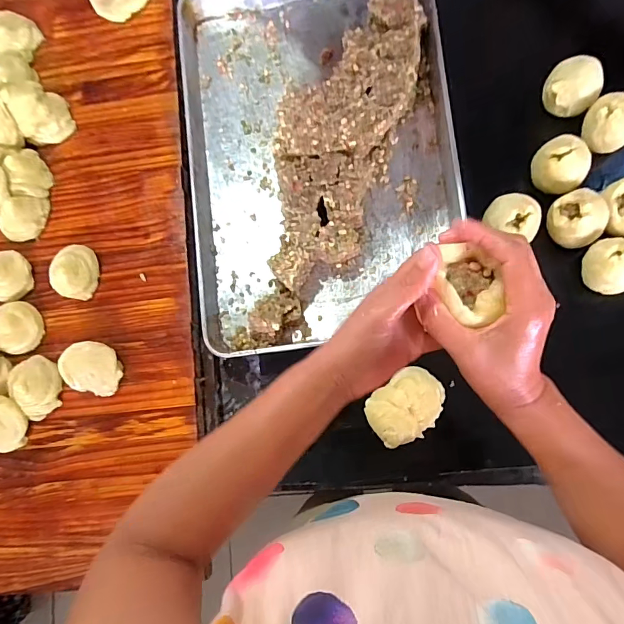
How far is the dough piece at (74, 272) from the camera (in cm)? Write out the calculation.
Opposite edges: (74, 244), (74, 300)
Physical span ≈ 8.6 cm
Span in pixels = 300 - 244 = 56 px
Focal length ≈ 420 px
Depth = focal length × physical span / span in pixels = 420 × 8.6 / 56 = 64.5 cm
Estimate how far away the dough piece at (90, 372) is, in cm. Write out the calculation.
Opposite edges: (57, 369), (123, 369)
Physical span ≈ 9.7 cm
Span in pixels = 123 - 57 = 66 px
Depth = focal length × physical span / span in pixels = 420 × 9.7 / 66 = 61.7 cm
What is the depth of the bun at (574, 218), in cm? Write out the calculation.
Opposite edges: (546, 218), (609, 218)
Physical span ≈ 9.2 cm
Span in pixels = 609 - 546 = 63 px
Depth = focal length × physical span / span in pixels = 420 × 9.2 / 63 = 61.3 cm
